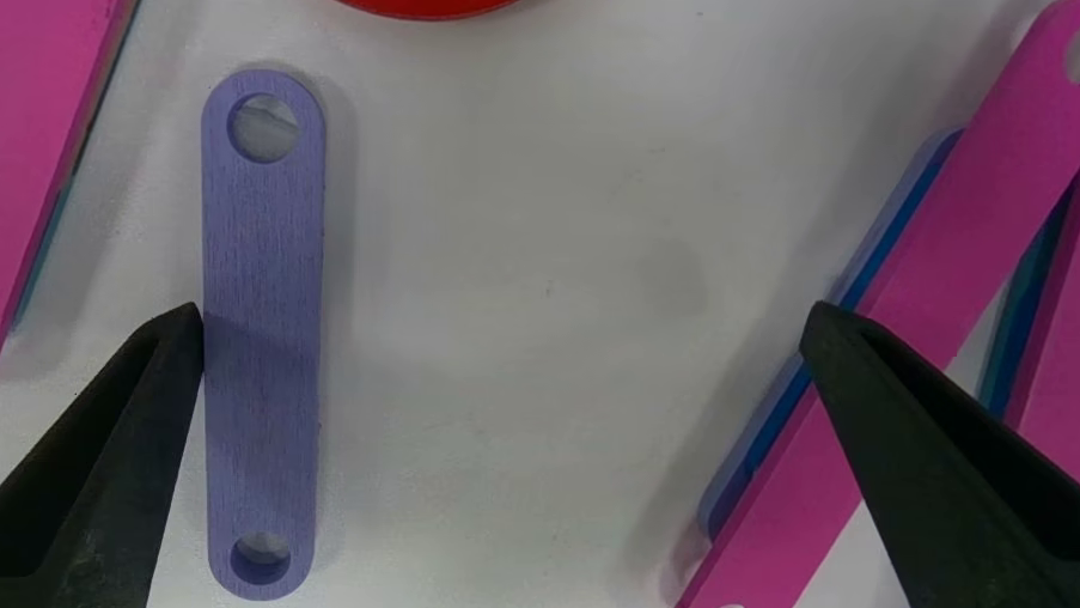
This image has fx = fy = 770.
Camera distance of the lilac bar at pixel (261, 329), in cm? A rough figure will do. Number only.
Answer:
12
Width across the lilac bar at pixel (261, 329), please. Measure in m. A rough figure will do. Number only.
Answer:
0.02
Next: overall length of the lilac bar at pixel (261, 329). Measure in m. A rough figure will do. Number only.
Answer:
0.09
